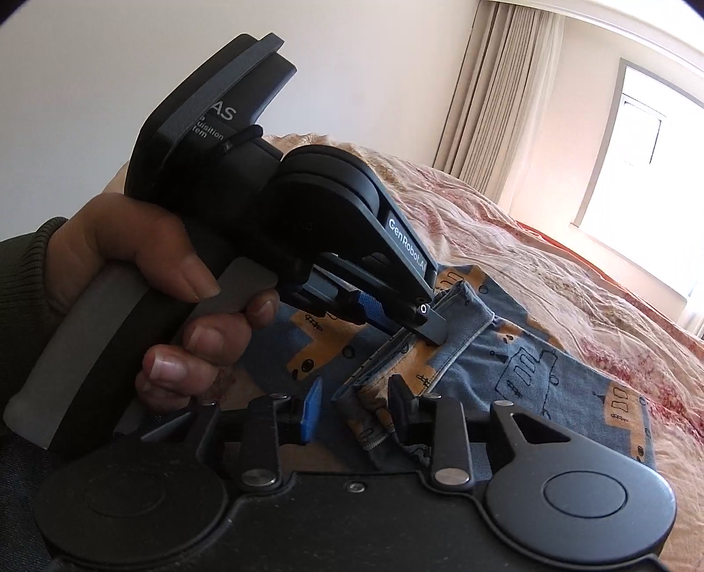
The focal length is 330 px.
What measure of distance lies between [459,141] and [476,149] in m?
0.181

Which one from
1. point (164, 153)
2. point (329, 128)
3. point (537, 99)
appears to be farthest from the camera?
point (537, 99)

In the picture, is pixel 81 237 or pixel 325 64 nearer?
pixel 81 237

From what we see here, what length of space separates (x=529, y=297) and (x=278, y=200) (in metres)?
0.321

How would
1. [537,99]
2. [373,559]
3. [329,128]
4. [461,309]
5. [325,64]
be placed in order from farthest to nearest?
1. [537,99]
2. [329,128]
3. [325,64]
4. [461,309]
5. [373,559]

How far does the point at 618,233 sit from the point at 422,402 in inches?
126.81

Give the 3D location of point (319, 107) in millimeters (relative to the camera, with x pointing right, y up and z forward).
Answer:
(-203, 1086, 1586)

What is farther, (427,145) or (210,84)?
(427,145)

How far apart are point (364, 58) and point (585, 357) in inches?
79.40

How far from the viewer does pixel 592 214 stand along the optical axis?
7.466 feet

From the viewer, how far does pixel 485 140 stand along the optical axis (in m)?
2.369

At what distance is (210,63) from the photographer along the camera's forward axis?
8.9 cm

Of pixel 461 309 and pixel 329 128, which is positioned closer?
pixel 461 309

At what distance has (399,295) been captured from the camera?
16.0cm

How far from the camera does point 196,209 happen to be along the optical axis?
0.102 metres

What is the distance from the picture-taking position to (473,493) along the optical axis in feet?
0.173

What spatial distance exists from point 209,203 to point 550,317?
33.0 cm

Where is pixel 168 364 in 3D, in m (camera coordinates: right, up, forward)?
(-0.062, -0.020, 0.095)

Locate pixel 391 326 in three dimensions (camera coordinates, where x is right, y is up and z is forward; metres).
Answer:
(0.021, -0.013, 0.196)

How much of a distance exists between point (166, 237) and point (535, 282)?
1.351 feet

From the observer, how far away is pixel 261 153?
0.317 feet

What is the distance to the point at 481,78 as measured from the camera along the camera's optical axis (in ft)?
7.256

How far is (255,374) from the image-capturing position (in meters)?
0.185
